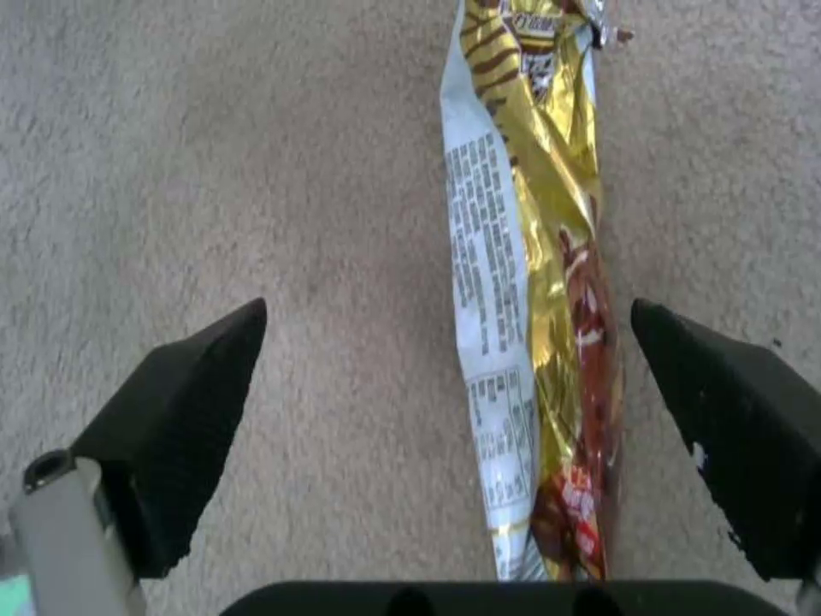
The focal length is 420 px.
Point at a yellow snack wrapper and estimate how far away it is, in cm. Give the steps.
Location: (534, 282)
Endpoints: (452, 292), (606, 286)
Apparent span = √((606 − 452)² + (292 − 286)²) = 154 px
Actual span ≈ 5.1 cm
Distance = focal length × actual span / apparent span = 420 × 5.1 / 154 = 13.9 cm
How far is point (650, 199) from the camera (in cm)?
15.6
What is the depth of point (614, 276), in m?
0.156
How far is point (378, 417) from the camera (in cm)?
17.4
